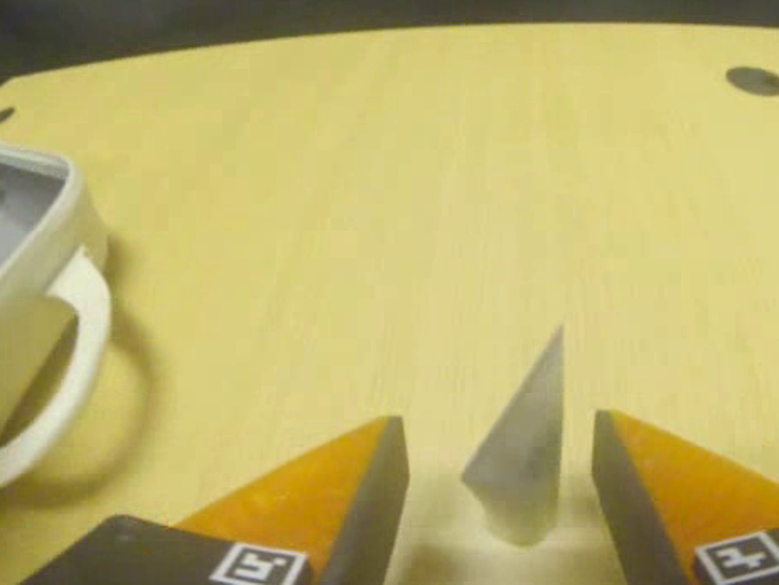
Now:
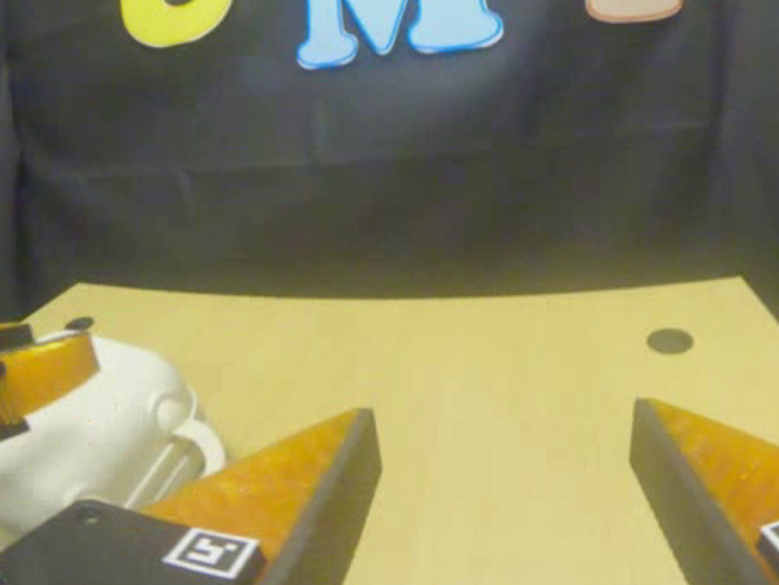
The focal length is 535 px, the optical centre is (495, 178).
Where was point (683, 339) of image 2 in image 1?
[771, 81]
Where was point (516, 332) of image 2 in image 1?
[548, 63]
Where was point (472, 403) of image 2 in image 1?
[494, 141]
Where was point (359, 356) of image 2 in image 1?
[331, 96]
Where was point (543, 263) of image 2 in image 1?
[569, 10]
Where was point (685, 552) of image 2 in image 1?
on the gripper
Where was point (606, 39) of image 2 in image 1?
out of view
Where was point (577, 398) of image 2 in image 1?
[647, 137]
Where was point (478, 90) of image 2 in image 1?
out of view
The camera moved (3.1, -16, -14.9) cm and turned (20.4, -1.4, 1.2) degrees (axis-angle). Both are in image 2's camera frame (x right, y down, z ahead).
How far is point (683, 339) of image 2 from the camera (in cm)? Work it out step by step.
In image 1: (771, 81)
Lens distortion: too large to triangulate
Depth by eye ≈ 56.4 cm
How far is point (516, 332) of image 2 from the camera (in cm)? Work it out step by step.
In image 1: (548, 63)
Lens distortion: too large to triangulate
Depth by eye ≈ 61.9 cm
